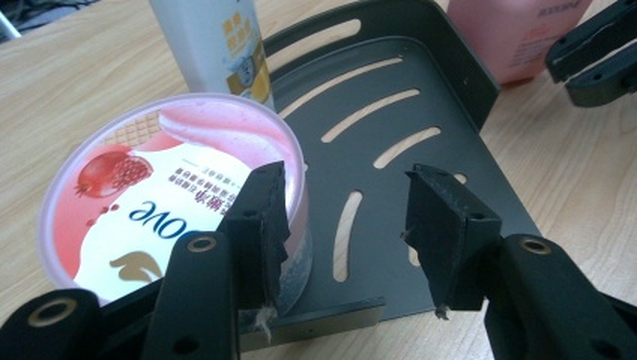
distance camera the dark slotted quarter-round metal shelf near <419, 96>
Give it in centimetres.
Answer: 24.1
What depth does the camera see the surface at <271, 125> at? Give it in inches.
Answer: 5.3
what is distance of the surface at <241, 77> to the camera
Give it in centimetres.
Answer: 16.4
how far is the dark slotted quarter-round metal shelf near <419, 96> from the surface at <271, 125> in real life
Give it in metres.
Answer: 0.147
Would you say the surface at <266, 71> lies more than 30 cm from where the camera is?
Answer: Nope
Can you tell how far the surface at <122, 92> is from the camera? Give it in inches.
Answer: 10.4
